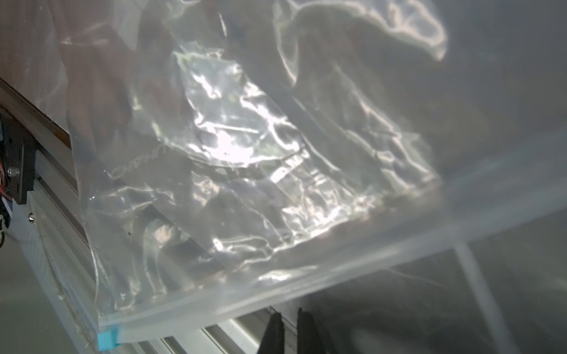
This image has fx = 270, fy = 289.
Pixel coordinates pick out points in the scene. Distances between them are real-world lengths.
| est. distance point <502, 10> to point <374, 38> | 3 centimetres |
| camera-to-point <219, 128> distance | 10 centimetres |
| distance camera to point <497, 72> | 7 centimetres |
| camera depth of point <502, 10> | 6 centimetres |
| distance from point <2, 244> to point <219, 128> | 46 centimetres |
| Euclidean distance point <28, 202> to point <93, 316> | 16 centimetres |
